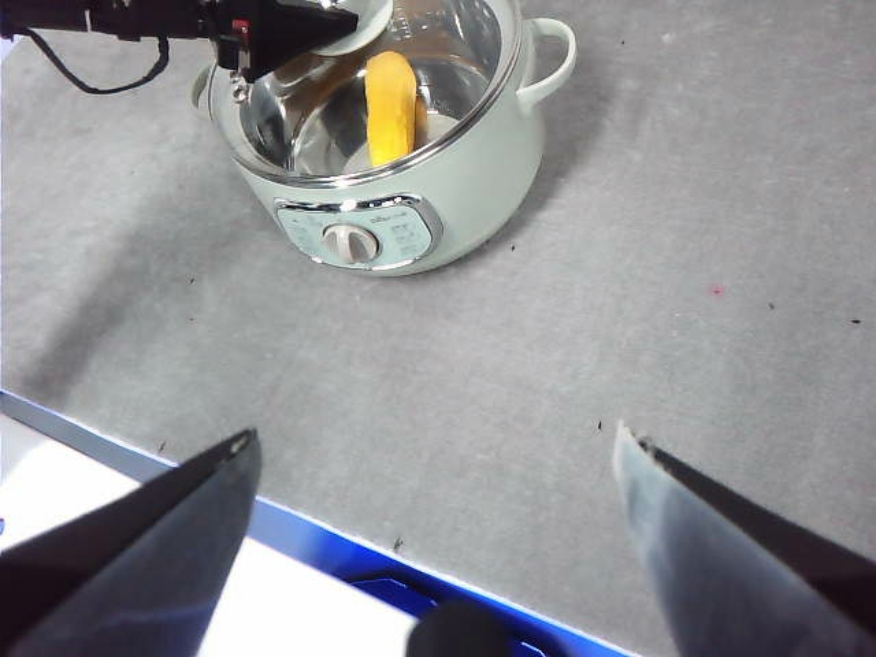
Question: The corn at column 390, row 101 — how far ahead of the fingertips along the approach axis? Answer in cm.
Answer: 42.1cm.

Question: Sideways adjustment for the pot at column 466, row 177? Answer in cm.
Answer: Right: 1.2cm.

Question: How much approach distance remains between the fingertips and the pot at column 466, row 177? Answer in cm.
Answer: 32.9cm.

Question: Is the pointing axis of your fingers within 5cm of the corn at column 390, row 101? Write 1 for yes and 0 for no.
Answer: 0

